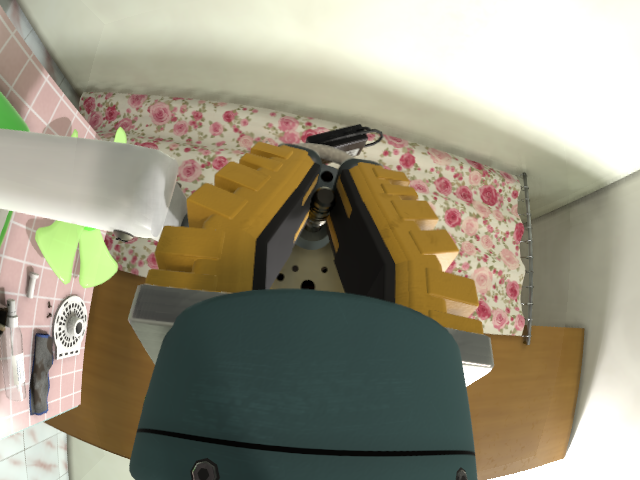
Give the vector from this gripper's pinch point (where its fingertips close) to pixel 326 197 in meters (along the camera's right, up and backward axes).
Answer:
(0.001, 0.001, 0.005)

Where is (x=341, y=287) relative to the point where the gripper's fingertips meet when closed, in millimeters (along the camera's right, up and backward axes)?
(9, -36, -26)

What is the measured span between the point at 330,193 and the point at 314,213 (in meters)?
0.012

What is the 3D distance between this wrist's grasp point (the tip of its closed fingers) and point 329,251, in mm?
35

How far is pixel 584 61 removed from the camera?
0.572 meters

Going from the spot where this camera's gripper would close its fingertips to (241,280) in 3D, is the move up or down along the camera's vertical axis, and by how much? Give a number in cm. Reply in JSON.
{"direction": "down", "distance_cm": 2.3}

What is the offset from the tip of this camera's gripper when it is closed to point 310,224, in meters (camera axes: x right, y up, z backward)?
(-0.005, -0.008, -0.015)

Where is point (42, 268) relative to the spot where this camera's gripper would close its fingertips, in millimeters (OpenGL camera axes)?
(-430, -58, -243)

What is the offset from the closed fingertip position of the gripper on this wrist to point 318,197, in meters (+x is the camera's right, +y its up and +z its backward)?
(-0.001, 0.001, 0.006)

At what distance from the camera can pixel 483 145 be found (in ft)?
3.620

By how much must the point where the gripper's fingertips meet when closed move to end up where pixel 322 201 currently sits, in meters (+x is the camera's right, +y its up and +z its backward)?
(0.000, 0.000, 0.006)

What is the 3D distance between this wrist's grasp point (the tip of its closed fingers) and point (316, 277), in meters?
0.040

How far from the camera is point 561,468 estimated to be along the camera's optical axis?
36.51 inches

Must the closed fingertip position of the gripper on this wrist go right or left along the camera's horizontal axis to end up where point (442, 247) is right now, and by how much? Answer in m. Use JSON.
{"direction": "right", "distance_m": 0.034}

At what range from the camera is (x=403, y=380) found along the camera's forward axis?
4.0 cm

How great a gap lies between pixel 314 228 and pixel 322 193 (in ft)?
0.091

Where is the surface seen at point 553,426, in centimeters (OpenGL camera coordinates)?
(103.5, -82.7, -97.3)

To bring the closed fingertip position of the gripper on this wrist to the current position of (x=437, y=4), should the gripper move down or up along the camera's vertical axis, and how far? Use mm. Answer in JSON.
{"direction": "up", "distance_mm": 553}

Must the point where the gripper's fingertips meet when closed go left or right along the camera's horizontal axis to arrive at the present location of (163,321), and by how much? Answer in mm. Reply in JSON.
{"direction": "left", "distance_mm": 30}
